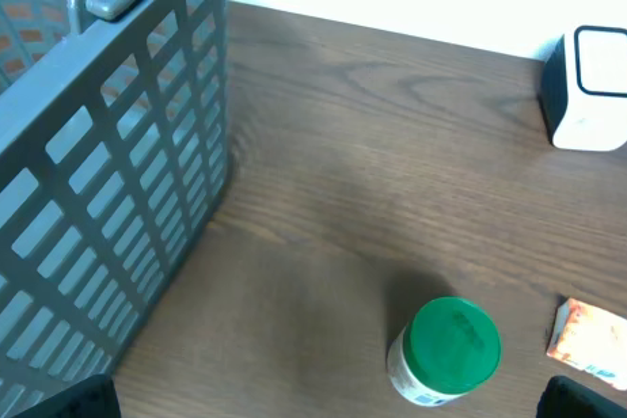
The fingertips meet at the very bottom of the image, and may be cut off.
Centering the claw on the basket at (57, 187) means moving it 11.3 centimeters left and 1.2 centimeters up.
